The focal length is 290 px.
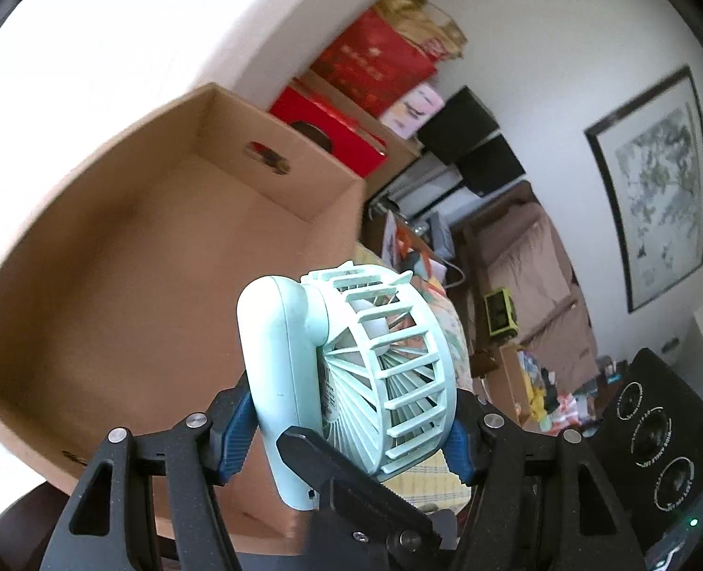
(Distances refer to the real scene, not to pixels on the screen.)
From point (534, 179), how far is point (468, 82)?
52.1 cm

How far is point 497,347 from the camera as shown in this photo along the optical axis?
2.524 ft

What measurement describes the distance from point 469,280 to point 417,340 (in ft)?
3.170

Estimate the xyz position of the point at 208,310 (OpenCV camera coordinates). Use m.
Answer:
(-0.139, 0.025, 0.256)

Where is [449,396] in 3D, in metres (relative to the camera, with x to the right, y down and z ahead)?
(0.030, 0.034, 0.080)

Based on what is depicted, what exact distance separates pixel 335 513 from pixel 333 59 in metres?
0.708

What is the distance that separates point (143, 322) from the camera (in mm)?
206

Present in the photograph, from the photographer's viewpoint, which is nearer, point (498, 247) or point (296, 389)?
point (296, 389)

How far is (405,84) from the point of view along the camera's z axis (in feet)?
1.796

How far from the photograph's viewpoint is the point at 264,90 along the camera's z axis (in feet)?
1.200

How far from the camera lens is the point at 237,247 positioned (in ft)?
1.018

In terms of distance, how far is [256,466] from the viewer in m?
0.200

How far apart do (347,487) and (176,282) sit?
254mm

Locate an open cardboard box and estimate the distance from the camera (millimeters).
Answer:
(137, 268), 219 millimeters

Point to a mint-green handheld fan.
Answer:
[361,361]

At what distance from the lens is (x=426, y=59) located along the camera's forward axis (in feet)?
1.597

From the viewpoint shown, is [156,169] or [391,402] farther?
[156,169]

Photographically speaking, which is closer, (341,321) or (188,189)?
(341,321)

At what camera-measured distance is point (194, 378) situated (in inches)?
8.60
